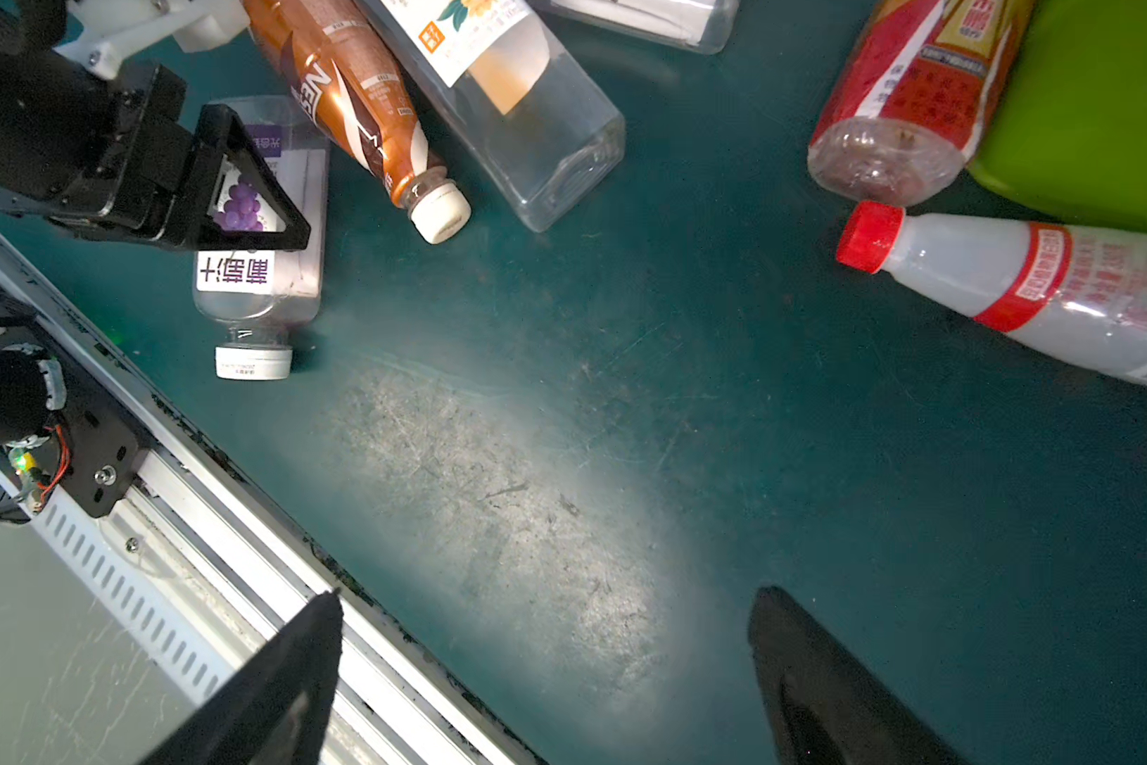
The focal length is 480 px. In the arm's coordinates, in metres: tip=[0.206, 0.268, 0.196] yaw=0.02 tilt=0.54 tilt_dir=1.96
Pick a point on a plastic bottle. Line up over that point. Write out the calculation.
Plastic bottle: pixel (1095, 295)
Spot straight below the gripper: (600, 453)
Error right in the image: about 0.202 m
Error up in the image: about 0.073 m
Image right, in the arm's axes = (cos(yaw), sin(yaw)) = (cos(0.02), sin(0.02)) = (1.000, 0.020)
Image up, in the arm's axes = (-sin(yaw), cos(yaw)) = (-0.020, 1.000)
Move = error right * image right + error up * image up = 0.202 * (1.000, 0.020) + 0.073 * (-0.020, 1.000) = (0.201, 0.077) m
New position = tip + move = (0.206, 0.268) + (0.201, 0.077) = (0.407, 0.345) m
Length of the move = sqrt(0.201^2 + 0.077^2) = 0.215 m
Lined up before the move (within 0.02 m)? 0.215 >= 0.02, so no
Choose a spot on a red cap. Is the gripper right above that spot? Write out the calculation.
Red cap: pixel (870, 236)
Spot straight below the gripper: (600, 453)
Error right in the image: about 0.129 m
Error up in the image: about 0.103 m
Image right, in the arm's axes = (cos(yaw), sin(yaw)) = (cos(0.02), sin(0.02)) = (1.000, 0.020)
Image up, in the arm's axes = (-sin(yaw), cos(yaw)) = (-0.020, 1.000)
Move = error right * image right + error up * image up = 0.129 * (1.000, 0.020) + 0.103 * (-0.020, 1.000) = (0.127, 0.106) m
New position = tip + move = (0.206, 0.268) + (0.127, 0.106) = (0.333, 0.374) m
Length of the move = sqrt(0.127^2 + 0.106^2) = 0.165 m
Lined up (within 0.02 m)? 0.165 >= 0.02, so no
